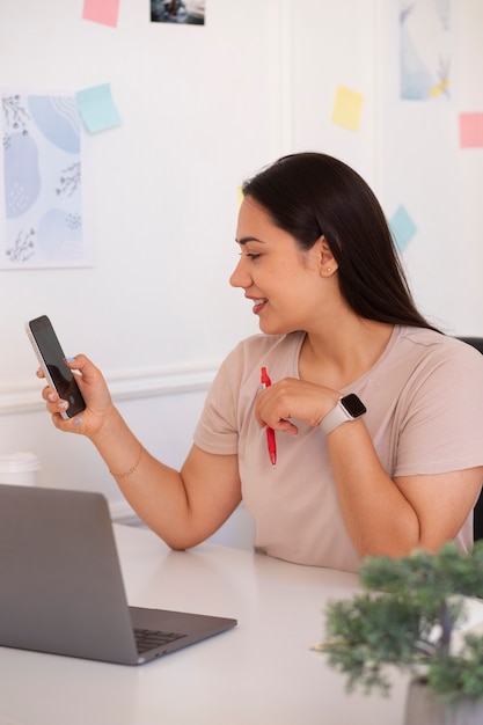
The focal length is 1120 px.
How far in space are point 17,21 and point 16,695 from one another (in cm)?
136

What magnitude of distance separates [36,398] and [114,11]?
2.59ft

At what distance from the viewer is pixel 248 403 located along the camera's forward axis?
1.88 metres

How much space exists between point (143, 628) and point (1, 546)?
0.23 m

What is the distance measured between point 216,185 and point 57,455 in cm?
69

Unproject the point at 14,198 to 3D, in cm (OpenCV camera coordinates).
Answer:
(-43, -31, 213)

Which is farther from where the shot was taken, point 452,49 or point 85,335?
point 452,49

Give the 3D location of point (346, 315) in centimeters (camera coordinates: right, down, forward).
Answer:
(17, -8, 182)

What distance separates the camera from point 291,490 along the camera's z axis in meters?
1.80

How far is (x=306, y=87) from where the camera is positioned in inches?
103

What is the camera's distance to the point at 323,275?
180 centimetres

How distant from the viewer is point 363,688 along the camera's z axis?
1153 millimetres

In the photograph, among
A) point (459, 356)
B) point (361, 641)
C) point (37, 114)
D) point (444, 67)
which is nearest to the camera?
point (361, 641)

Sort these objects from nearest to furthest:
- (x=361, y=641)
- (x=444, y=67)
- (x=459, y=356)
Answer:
(x=361, y=641) < (x=459, y=356) < (x=444, y=67)

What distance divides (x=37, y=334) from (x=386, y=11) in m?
1.51

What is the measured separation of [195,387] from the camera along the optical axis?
2461 millimetres

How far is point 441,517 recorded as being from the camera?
1624mm

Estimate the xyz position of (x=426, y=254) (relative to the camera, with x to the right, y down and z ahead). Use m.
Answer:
(0.49, -0.29, 2.96)

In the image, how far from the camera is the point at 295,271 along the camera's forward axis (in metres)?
1.79

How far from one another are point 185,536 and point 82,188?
2.53 ft

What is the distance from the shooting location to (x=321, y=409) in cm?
169

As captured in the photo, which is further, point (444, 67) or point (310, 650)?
point (444, 67)

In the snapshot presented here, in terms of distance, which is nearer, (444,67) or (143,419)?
(143,419)
